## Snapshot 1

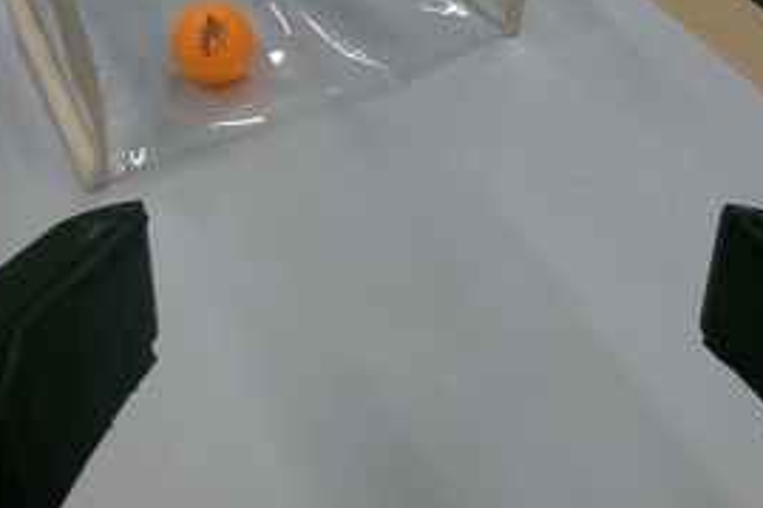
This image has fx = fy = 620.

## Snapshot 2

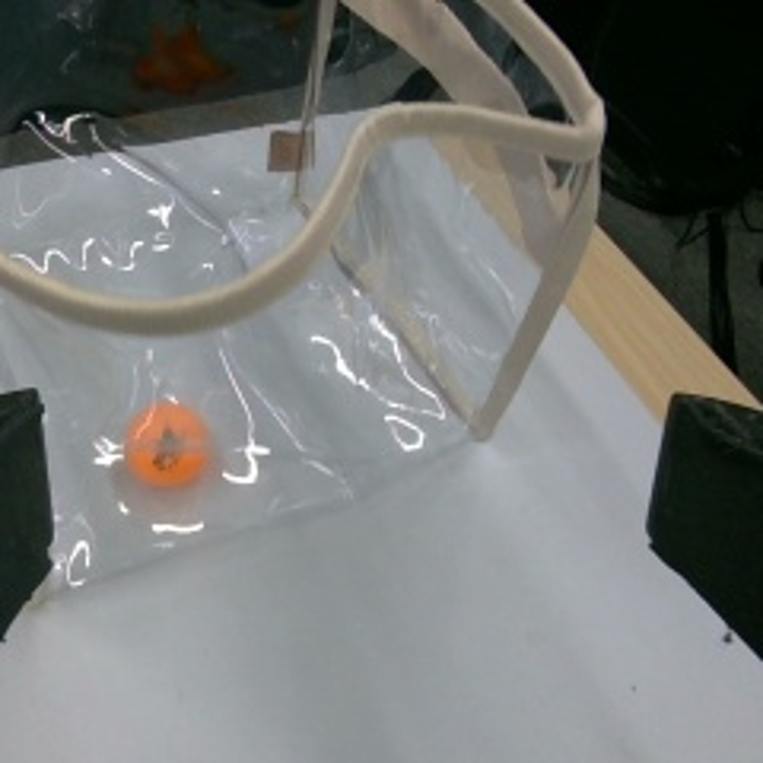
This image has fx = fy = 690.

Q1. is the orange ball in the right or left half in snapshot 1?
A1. Left.

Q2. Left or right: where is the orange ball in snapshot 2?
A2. Left.

